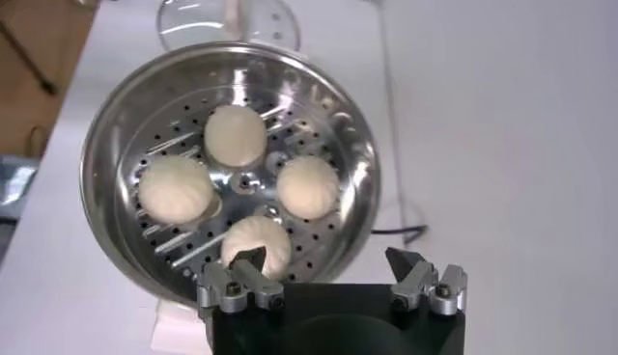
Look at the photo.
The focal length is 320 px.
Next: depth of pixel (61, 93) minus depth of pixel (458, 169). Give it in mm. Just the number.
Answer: 616
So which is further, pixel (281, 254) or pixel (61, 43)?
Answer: pixel (61, 43)
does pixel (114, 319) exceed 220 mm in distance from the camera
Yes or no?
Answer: yes
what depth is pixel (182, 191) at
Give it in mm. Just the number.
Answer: 327
